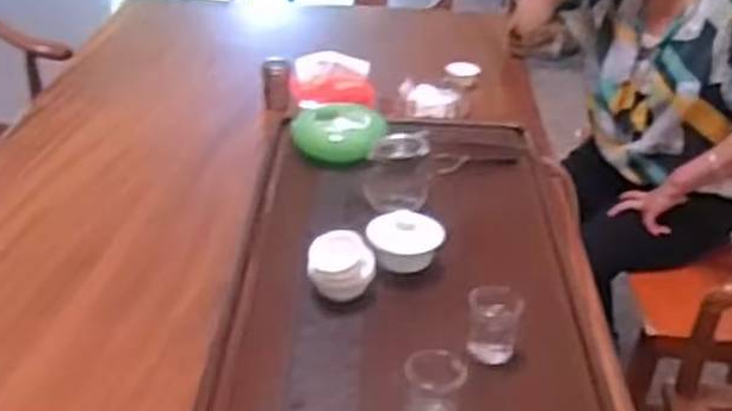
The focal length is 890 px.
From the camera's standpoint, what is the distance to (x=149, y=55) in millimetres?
1688

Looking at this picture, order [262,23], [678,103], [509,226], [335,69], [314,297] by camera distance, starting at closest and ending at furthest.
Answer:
[314,297] → [509,226] → [335,69] → [678,103] → [262,23]

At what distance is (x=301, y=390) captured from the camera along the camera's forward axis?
90.5 cm

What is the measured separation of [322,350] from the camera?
955 millimetres

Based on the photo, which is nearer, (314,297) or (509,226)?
(314,297)

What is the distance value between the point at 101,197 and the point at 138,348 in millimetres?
350

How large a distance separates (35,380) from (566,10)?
1.26 meters

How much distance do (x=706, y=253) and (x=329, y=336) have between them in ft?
3.67

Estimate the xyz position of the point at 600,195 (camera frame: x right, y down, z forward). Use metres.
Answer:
(0.502, -0.020, 1.900)

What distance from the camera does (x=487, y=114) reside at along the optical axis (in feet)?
5.01

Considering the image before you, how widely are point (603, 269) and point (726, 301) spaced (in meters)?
0.58

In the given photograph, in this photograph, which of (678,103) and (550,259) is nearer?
(550,259)

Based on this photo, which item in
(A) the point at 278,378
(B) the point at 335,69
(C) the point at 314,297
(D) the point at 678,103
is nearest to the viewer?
(A) the point at 278,378

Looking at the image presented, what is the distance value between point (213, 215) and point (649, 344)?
919mm

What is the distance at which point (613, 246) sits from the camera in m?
1.89

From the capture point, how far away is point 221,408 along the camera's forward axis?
882 mm

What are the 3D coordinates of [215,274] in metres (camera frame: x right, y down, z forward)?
(-0.189, 0.087, 1.122)

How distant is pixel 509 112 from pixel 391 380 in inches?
29.47

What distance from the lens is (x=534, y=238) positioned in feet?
3.75

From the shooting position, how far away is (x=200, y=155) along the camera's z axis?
1384mm

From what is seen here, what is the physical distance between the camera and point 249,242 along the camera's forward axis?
3.826 ft

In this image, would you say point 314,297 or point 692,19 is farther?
point 692,19

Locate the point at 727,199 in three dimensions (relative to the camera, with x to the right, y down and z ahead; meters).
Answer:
(0.730, -0.012, 1.782)
